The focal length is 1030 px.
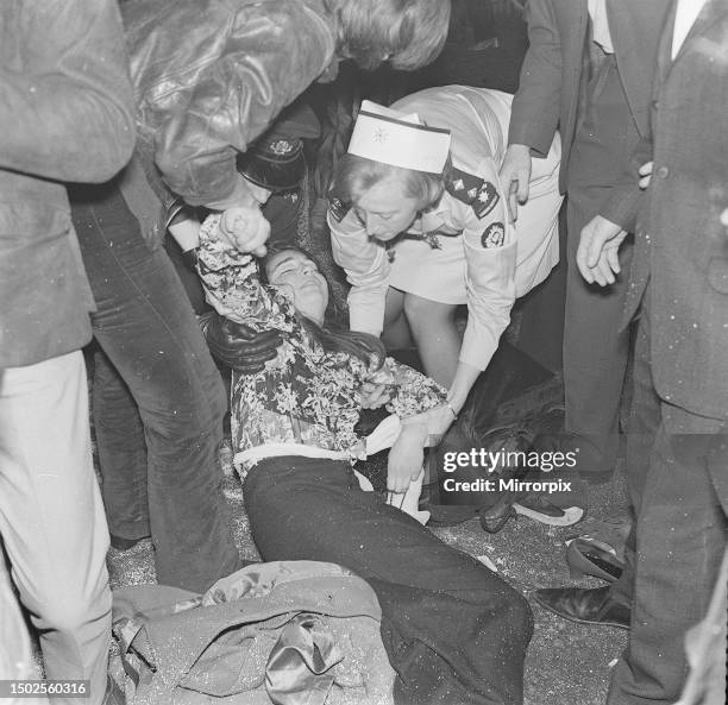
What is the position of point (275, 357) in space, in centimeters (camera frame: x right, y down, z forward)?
(-15, 1, 177)

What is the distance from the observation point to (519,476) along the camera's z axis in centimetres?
212

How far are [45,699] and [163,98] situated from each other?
0.81m

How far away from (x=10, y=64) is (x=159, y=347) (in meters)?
0.46

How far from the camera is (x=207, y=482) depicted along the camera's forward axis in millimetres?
1633

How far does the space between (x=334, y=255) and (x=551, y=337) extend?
0.63 meters

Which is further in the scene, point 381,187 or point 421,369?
point 421,369

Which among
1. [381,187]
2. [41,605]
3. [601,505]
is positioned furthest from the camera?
[601,505]

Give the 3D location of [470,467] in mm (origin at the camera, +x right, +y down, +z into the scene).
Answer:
(214, 232, 2082)

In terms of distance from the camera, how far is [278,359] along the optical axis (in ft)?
5.82

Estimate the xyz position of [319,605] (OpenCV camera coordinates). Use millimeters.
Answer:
(-62, 351, 1434)

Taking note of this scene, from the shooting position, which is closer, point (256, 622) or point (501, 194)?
point (256, 622)

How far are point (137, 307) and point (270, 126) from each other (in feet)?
1.25

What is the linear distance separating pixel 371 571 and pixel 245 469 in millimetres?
323

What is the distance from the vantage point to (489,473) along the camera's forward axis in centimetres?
209

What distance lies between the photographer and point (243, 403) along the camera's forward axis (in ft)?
5.81

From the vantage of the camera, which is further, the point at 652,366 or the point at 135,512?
the point at 135,512

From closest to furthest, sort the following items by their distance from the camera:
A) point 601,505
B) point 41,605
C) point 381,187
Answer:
point 41,605, point 381,187, point 601,505

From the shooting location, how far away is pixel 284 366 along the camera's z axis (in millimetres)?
1775

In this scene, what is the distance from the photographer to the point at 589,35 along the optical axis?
5.99ft

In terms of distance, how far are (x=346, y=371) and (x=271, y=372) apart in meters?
0.16

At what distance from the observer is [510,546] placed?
6.56 feet

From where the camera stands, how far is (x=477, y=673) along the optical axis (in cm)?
146
